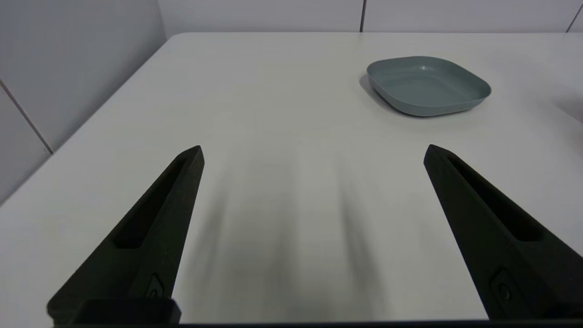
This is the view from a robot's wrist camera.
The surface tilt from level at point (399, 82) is 3 deg.
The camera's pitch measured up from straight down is 49 deg.
